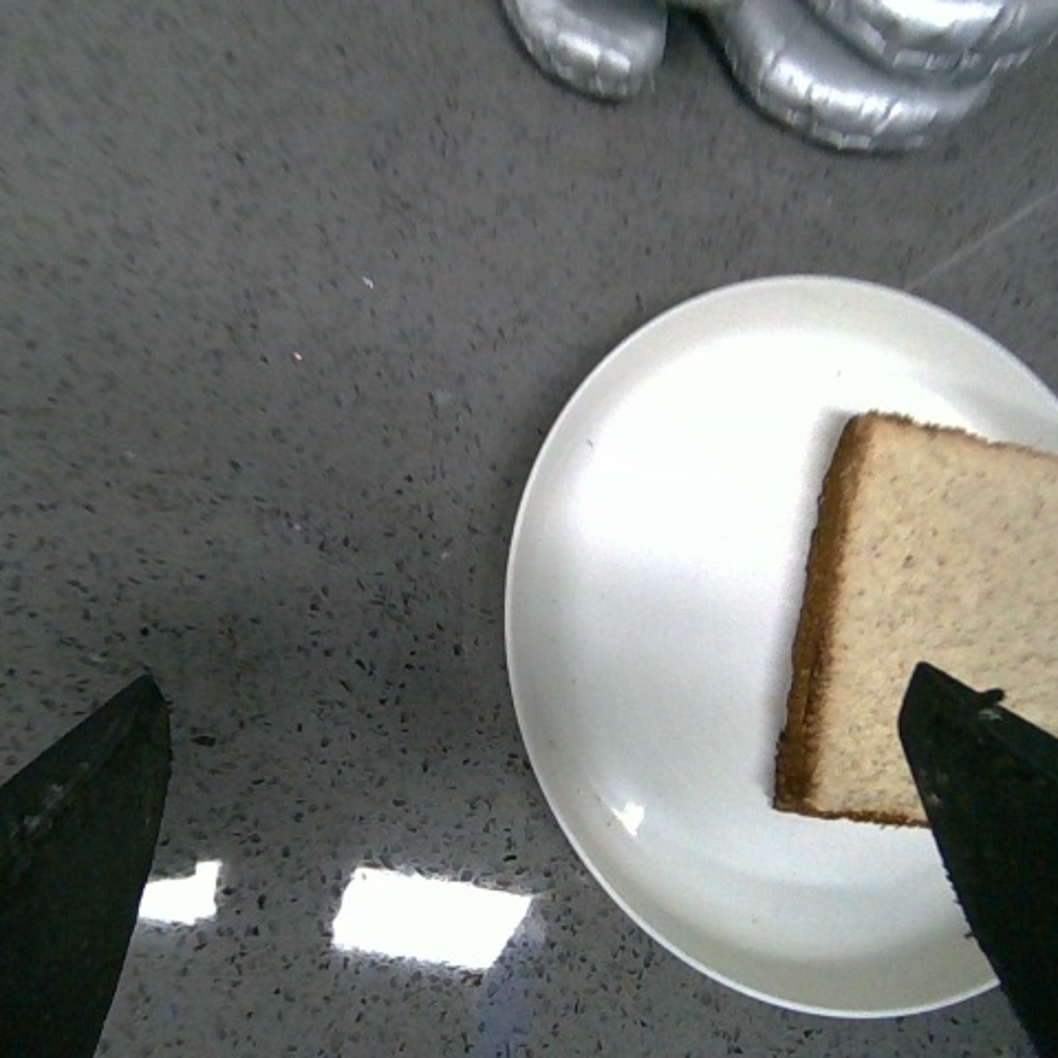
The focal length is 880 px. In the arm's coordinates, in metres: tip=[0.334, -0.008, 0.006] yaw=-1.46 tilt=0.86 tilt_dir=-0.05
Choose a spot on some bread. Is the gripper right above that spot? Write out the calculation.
Bread: at (984, 560)
Where the gripper would land: (388, 766)
Offset right in the image ≈ 0.154 m
Offset up in the image ≈ 0.055 m
Image right, in the arm's axes = (cos(yaw), sin(yaw)) = (cos(-1.46), sin(-1.46)) = (0.111, -0.994)
Image up, in the arm's axes = (-sin(yaw), cos(yaw)) = (0.994, 0.111)
Move = offset right × image right + offset up × image up = 0.154 × (0.111, -0.994) + 0.055 × (0.994, 0.111) = (0.072, -0.147) m
Target = tip + move = (0.334, -0.008) + (0.072, -0.147) = (0.406, -0.155) m
Length of the move = √(0.072² + (-0.147)²) = 0.164 m
Lined up (within 0.02 m)? 0.164 ≥ 0.02, so no
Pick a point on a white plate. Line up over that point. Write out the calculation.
White plate: at (655, 571)
Where the gripper would land: (388, 766)
Offset right in the image ≈ 0.068 m
Offset up in the image ≈ 0.051 m
Image right, in the arm's axes = (cos(yaw), sin(yaw)) = (cos(-1.46), sin(-1.46)) = (0.111, -0.994)
Image up, in the arm's axes = (-sin(yaw), cos(yaw)) = (0.994, 0.111)
Move = offset right × image right + offset up × image up = 0.068 × (0.111, -0.994) + 0.051 × (0.994, 0.111) = (0.058, -0.062) m
Target = tip + move = (0.334, -0.008) + (0.058, -0.062) = (0.392, -0.070) m
Length of the move = √(0.058² + (-0.062)²) = 0.085 m
Lined up before moving (within 0.02 m)? 0.085 ≥ 0.02, so no
